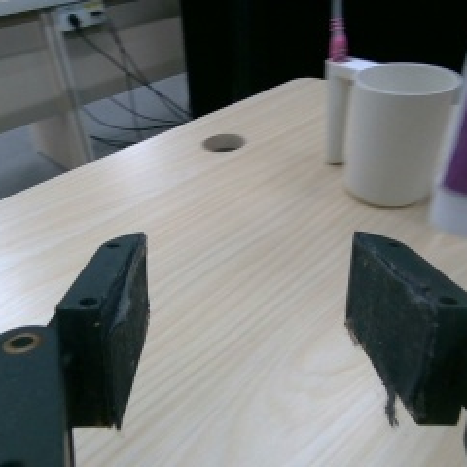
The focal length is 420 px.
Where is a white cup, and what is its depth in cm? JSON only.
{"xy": [399, 133], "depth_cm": 31.0}
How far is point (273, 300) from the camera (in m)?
0.278
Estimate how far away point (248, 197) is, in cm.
38.5
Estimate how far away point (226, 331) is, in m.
0.259
